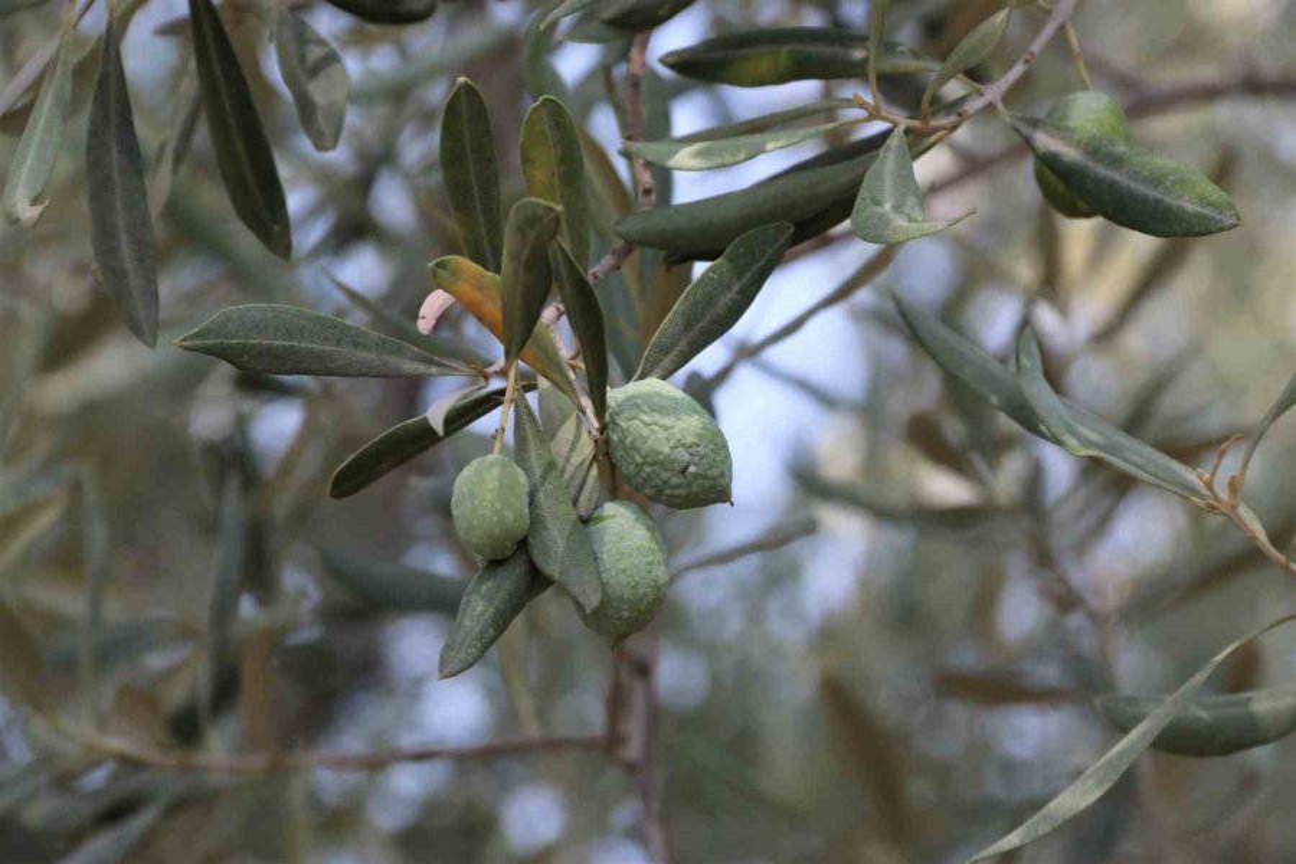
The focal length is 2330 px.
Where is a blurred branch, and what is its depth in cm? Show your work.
Pixel: (318, 758)
Edges: (68, 736), (604, 749)
Size in the image = sqrt((604 - 68)^2 + (749 - 736)^2) = 536 px
Physical size ≈ 13.2 cm
Distance = focal length * physical size / size in the image = 2330 * 13.2 / 536 = 57.4 cm
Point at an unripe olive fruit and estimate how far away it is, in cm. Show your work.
Pixel: (627, 569)
Edges: (625, 501), (627, 635)
Size in the image = sqrt((627 - 625)^2 + (635 - 501)^2) = 134 px
Physical size ≈ 2.0 cm
Distance = focal length * physical size / size in the image = 2330 * 2.0 / 134 = 34.8 cm
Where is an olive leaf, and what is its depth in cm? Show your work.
Pixel: (120, 198)
Edges: (108, 22), (146, 344)
Size in the image = sqrt((146 - 108)^2 + (344 - 22)^2) = 324 px
Physical size ≈ 5.8 cm
Distance = focal length * physical size / size in the image = 2330 * 5.8 / 324 = 41.7 cm
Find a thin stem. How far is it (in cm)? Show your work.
Pixel: (506, 408)
Edges: (497, 455), (514, 360)
Size in the image = sqrt((514 - 497)^2 + (455 - 360)^2) = 97 px
Physical size ≈ 1.5 cm
Distance = focal length * physical size / size in the image = 2330 * 1.5 / 97 = 36.0 cm
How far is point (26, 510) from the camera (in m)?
0.59
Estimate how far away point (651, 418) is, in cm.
35.8
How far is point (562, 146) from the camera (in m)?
0.37
